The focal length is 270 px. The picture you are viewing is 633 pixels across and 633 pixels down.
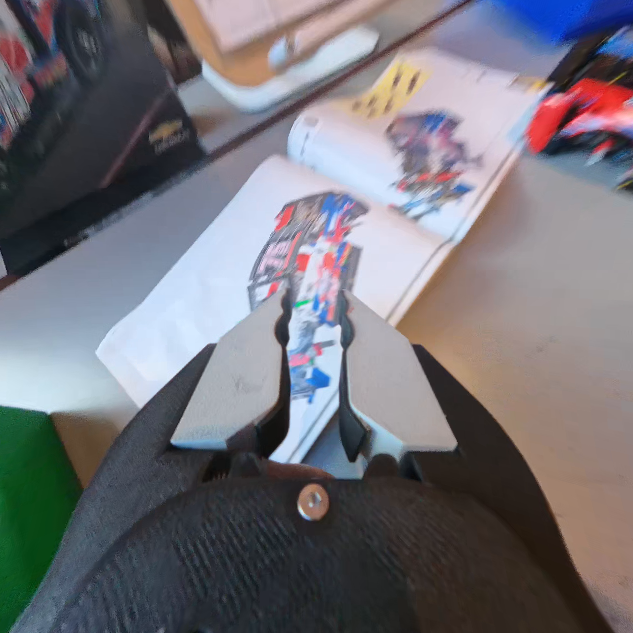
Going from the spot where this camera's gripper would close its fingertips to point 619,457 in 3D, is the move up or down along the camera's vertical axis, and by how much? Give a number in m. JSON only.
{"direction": "down", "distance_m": 0.104}

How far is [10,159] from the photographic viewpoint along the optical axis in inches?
10.35

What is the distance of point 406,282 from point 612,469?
0.566ft

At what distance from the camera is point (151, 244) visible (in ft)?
0.918

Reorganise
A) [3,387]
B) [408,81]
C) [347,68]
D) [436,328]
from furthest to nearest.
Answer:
[347,68]
[408,81]
[3,387]
[436,328]

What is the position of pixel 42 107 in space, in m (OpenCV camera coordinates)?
(-0.258, -0.196, 0.250)

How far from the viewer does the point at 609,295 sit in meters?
0.206

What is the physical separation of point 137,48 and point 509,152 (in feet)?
1.241

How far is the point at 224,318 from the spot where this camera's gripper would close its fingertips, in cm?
10.4

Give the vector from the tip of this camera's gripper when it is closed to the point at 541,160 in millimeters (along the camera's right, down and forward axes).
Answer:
(224, -140, 112)

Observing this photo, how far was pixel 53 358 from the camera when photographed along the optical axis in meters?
0.241

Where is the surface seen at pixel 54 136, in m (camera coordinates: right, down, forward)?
(-0.264, -0.181, 0.268)

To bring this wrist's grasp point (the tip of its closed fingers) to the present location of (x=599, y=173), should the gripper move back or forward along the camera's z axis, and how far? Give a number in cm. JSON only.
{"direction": "forward", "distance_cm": 9.7}

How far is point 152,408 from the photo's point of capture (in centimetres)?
7.1

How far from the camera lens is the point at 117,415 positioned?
0.704ft

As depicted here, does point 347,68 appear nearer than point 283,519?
No

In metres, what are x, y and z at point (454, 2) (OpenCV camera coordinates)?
(0.205, -0.466, 0.394)

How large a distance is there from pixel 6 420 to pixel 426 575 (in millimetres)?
267

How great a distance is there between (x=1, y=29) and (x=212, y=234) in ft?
0.704

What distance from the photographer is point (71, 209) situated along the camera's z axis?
31.3 cm

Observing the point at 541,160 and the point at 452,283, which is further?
the point at 541,160

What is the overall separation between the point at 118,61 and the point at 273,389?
36.4 centimetres

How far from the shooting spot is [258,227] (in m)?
0.236

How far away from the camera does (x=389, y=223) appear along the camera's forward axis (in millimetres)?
215

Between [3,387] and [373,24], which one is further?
[373,24]

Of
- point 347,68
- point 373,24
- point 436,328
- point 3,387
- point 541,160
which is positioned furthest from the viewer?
point 373,24

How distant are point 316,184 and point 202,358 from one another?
0.675ft
